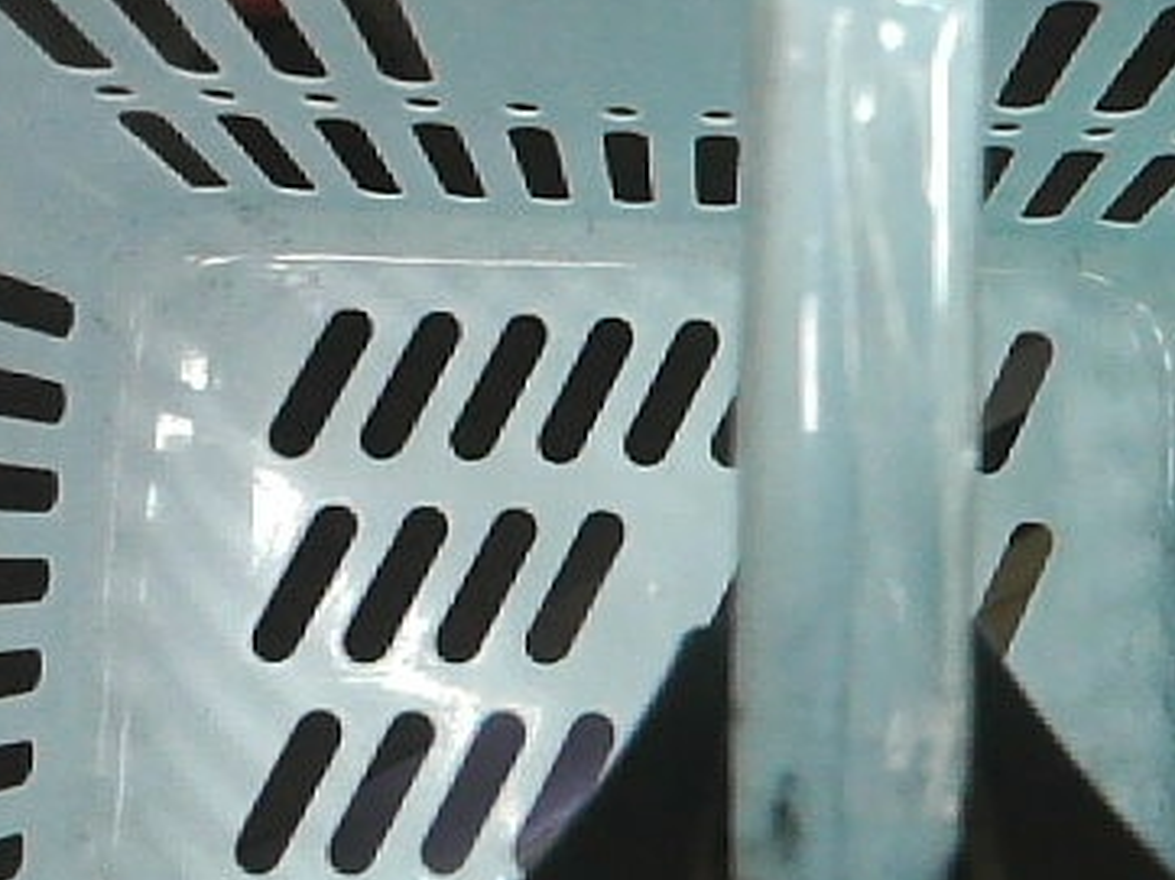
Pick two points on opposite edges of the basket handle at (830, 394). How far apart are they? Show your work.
True size ≈ 1.4 cm
Edge pixels: (742, 392), (978, 398)
Apparent size = sqrt((978 - 742)^2 + (398 - 392)^2) = 236 px
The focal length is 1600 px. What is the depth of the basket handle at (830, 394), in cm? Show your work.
Depth = focal length * true size / apparent size = 1600 * 1.4 / 236 = 9.5 cm
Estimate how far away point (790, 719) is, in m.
0.087
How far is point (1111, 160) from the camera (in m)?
0.286
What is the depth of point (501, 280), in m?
0.328
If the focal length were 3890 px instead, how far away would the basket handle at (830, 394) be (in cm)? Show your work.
Depth = focal length * true size / apparent size = 3890 * 1.4 / 236 = 23.1 cm
